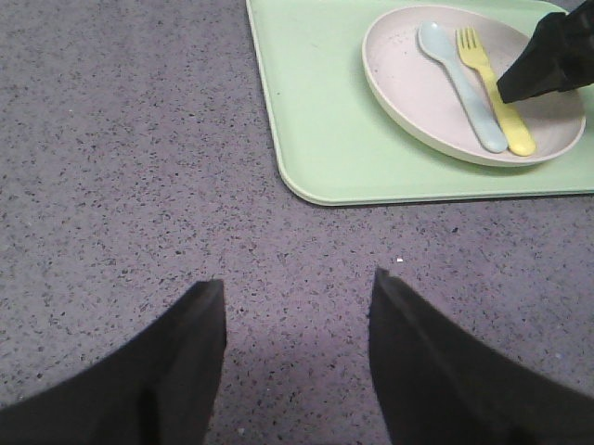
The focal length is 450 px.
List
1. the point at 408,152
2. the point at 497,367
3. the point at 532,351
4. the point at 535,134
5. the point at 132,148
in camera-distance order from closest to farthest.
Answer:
1. the point at 497,367
2. the point at 532,351
3. the point at 132,148
4. the point at 408,152
5. the point at 535,134

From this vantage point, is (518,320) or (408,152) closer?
(518,320)

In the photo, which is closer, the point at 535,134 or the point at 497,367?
the point at 497,367

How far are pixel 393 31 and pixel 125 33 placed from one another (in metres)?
0.243

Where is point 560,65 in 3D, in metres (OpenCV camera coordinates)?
(0.185, -0.097, 0.324)

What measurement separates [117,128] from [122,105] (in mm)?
24

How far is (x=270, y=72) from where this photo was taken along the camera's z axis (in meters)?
0.390

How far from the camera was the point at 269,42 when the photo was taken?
415 millimetres

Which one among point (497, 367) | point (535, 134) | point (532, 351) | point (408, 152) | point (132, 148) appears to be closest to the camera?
point (497, 367)

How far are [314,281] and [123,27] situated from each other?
276mm

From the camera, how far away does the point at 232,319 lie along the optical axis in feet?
0.864

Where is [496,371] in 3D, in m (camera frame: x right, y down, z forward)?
(0.032, 0.027, 0.074)

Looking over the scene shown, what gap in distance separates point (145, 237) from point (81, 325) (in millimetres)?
61

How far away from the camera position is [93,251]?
271 mm

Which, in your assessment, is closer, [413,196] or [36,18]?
[413,196]

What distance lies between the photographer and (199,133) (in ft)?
1.114

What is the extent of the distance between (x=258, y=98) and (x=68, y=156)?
14.8cm

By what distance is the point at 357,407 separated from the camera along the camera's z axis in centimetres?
24.9

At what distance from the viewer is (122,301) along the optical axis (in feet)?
0.844

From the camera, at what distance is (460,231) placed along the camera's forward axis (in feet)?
1.088

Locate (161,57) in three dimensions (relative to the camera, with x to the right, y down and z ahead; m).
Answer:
(-0.112, -0.120, 0.379)

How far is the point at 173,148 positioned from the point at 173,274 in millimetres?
99

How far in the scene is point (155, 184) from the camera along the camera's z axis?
306mm
